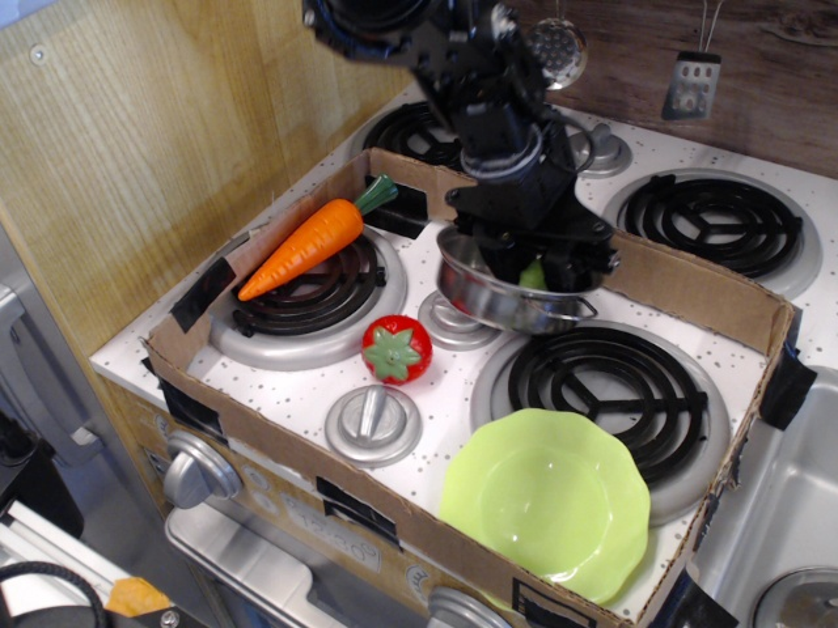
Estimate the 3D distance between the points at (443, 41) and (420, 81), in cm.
5.4
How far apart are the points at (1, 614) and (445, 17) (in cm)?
22.9
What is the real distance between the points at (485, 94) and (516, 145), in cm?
2.8
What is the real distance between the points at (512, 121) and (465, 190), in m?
0.090
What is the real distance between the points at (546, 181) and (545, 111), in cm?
3.4
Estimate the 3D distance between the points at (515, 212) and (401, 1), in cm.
16.2
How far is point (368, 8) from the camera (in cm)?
26.2
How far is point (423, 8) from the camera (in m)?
0.261
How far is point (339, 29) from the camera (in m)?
0.287
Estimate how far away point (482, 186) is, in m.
0.401
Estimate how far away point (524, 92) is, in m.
0.347
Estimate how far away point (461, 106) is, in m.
0.359
